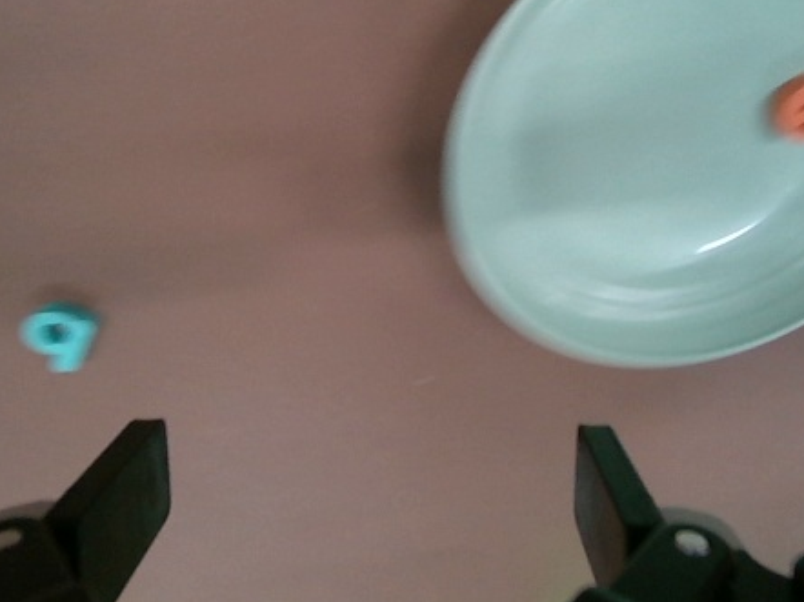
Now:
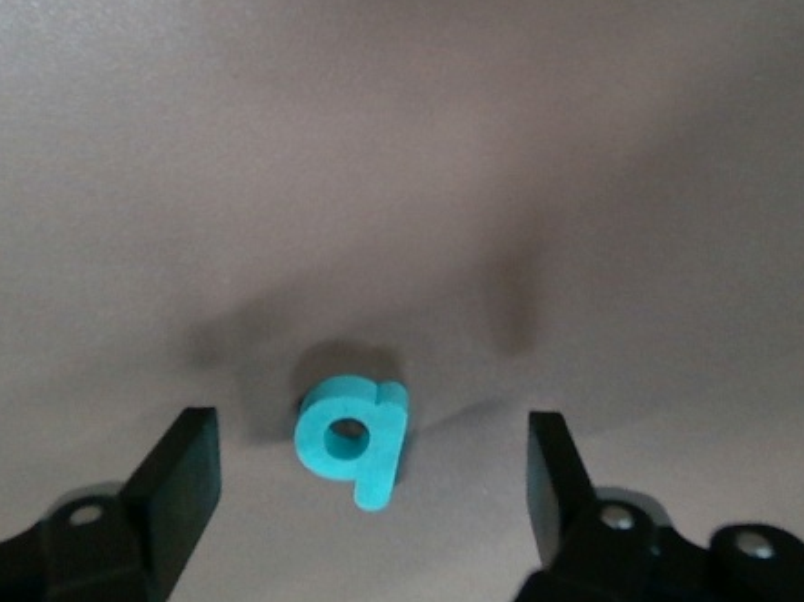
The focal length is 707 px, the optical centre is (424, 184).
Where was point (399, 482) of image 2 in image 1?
[88, 360]
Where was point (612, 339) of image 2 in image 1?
[209, 316]
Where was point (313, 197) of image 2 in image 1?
[60, 214]
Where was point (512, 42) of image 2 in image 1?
[174, 173]
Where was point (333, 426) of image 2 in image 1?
[46, 326]
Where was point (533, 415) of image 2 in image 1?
on the gripper
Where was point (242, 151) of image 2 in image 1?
[26, 185]
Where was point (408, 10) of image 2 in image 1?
[124, 146]
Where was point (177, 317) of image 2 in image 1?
out of view
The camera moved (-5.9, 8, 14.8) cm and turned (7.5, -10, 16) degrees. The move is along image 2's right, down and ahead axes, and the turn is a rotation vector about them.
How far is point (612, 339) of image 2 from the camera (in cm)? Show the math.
Same point in image 1: (209, 316)
Lens distortion: small
With the camera's turn undone = (209, 316) rotated by (-7.5, 10, -16) degrees = (389, 446)
Shift in x = 389 - 612 = -223 px
Pixels from centre = 389 - 424 = -35 px
Depth = (focal length * move right - pixels from centre * move ahead) / shift = (707 * (-5.9) - (-35) * 14.8) / (-223) = (-4171.3 - (-518)) / (-223) = -3653.3 / (-223) = 16.4 cm
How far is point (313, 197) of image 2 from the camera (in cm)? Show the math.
Same point in image 1: (60, 214)
Lens distortion: small
With the camera's turn undone = (60, 214) rotated by (-7.5, 10, -16) degrees = (230, 380)
Shift in y = 380 - 197 = 183 px
Pixels from centre = 380 - 184 = 196 px
Depth = (focal length * move down - pixels from centre * move ahead) / shift = (707 * 8 - 196 * 14.8) / 183 = (5656 - 2900.8) / 183 = 2755.2 / 183 = 15.1 cm
